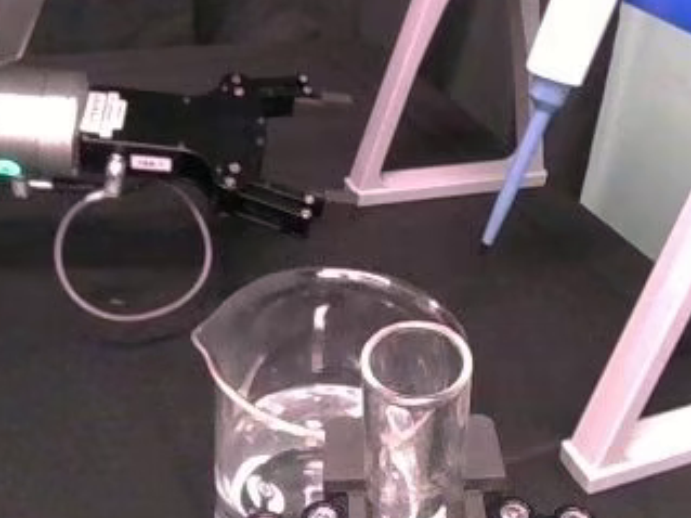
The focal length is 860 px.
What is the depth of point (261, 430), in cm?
27.0
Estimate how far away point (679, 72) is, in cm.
92.7
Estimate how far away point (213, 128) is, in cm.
46.0
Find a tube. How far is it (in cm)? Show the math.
Pixel: (416, 363)
Endpoints: (367, 469), (462, 469)
Apparent span = 462 - 367 = 95 px
Real span ≈ 1.6 cm
Depth = focal length · real span / apparent span = 860 · 1.6 / 95 = 14.5 cm
